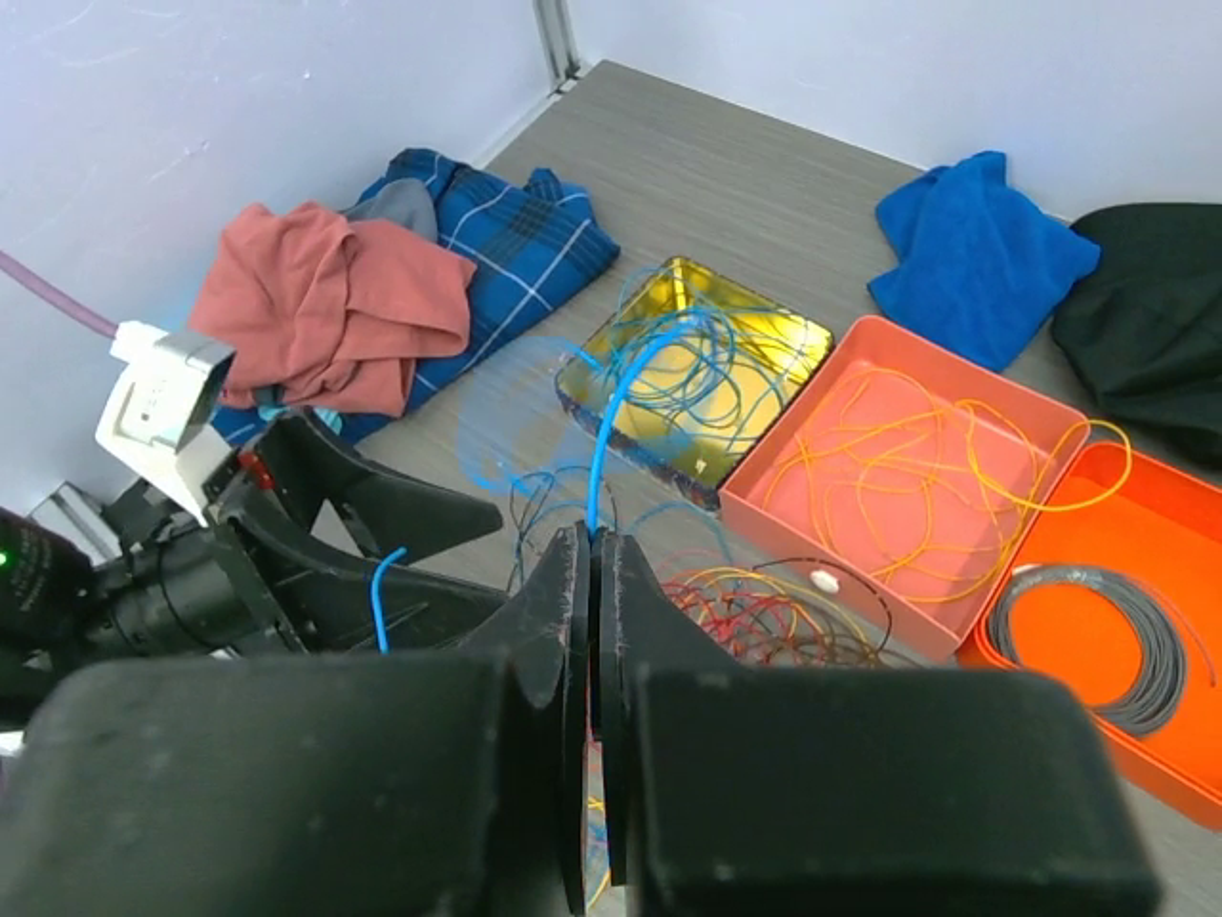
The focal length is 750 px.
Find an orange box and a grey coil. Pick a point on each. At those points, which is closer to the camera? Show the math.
Orange box: pixel (892, 405), depth ≈ 61.0 cm
Grey coil: pixel (1148, 705), depth ≈ 47.2 cm
Compare the depths: 47.2 < 61.0
Answer: grey coil
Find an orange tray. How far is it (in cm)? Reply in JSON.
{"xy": [1156, 533], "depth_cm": 52.9}
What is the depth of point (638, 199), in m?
0.769
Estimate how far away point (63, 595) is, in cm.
28.9
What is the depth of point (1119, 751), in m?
0.439
